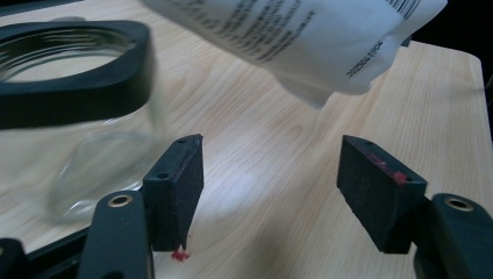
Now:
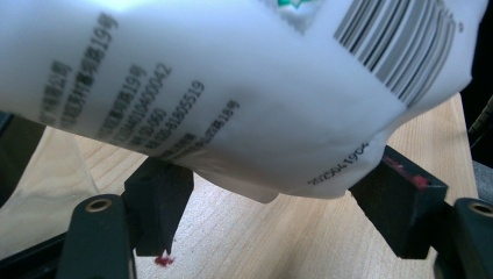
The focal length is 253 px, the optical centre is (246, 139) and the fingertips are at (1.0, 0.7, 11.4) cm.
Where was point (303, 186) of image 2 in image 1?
[344, 78]
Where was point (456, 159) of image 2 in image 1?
[472, 115]
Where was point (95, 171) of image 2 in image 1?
[173, 116]
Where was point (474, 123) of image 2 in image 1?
[491, 80]
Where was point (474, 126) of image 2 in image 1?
[491, 83]
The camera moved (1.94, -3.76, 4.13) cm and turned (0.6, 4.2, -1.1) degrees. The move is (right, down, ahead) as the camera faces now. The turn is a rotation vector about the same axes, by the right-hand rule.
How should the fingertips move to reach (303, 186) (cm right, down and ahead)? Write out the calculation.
Same point in image 1: (344, 78)
Lens distortion: small
Without the rotation = (344, 78) rotated by (-0.6, -4.2, 1.1) degrees = (324, 84)
Parallax in y = 84 - 186 = -102 px
Pixels from centre = 84 - 139 = -55 px
Depth = (focal length × move down - pixels from centre × move ahead) / parallax = (253 × (-3.76) - (-55) × 4.13) / (-102) = (-951.28 - (-227.15)) / (-102) = -724.13 / (-102) = 7.1 cm
Right of the camera = (x - centre x) × depth / focal length = (303 - 246) × 7.1 / 253 = 1.6 cm
Down from the camera = (y - centre y) × depth / focal length = (186 - 139) × 7.1 / 253 = 1.3 cm
Offset = (right, down, depth) - fingertips = (1.6, 1.3, 7.1) - (1.0, 0.7, 11.4) = (0.6, 0.6, -4.3) cm
If I closed now, would that point be between the fingertips? maybe
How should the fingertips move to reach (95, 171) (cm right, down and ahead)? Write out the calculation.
Same point in image 1: (173, 116)
Lens distortion: small
Without the rotation = (173, 116) rotated by (-0.6, -4.2, 1.1) degrees = (153, 117)
Parallax in x = 153 - 95 = 58 px
Pixels from centre = 153 - 246 = -93 px
Depth = (focal length × move right - pixels from centre × move ahead) / parallax = (253 × 1.94 - (-93) × 4.13) / 58 = (490.82 - (-384.09)) / 58 = 874.91 / 58 = 15.1 cm
Right of the camera = (x - centre x) × depth / focal length = (95 - 246) × 15.1 / 253 = -9.0 cm
Down from the camera = (y - centre y) × depth / focal length = (171 - 139) × 15.1 / 253 = 1.9 cm
Offset = (right, down, depth) - fingertips = (-9.0, 1.9, 15.1) - (1.0, 0.7, 11.4) = (-10.0, 1.2, 3.7) cm
If I closed now, would that point be between the fingertips? no
